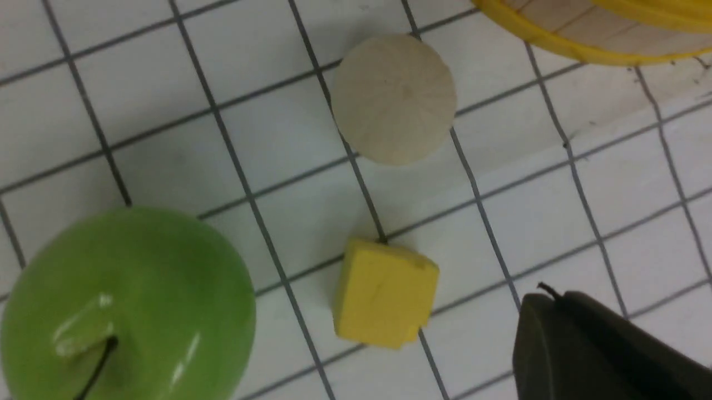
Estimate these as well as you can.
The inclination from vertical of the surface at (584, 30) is 4°.
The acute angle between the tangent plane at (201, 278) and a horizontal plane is 33°.
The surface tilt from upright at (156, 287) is 81°.
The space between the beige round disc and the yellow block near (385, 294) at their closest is 3.3 cm.
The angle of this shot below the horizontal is 83°.
